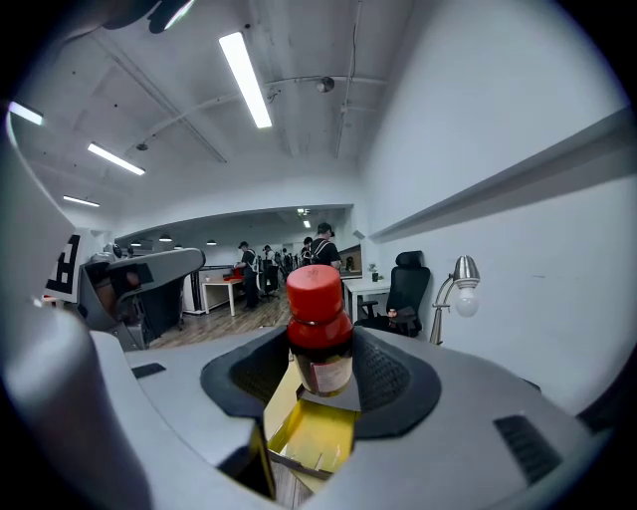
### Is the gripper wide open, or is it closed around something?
Closed around a bottle

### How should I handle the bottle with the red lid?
Hold it gently but firmly around the body and keep it upright so it doesn't slip or spill.

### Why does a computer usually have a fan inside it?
The fan moves air over the hot parts to keep them from overheating.

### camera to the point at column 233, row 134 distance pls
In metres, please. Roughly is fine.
2.2

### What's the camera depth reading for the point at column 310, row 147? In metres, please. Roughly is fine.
2.7

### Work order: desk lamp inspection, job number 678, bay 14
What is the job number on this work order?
678

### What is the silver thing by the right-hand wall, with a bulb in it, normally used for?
Lighting up a work area

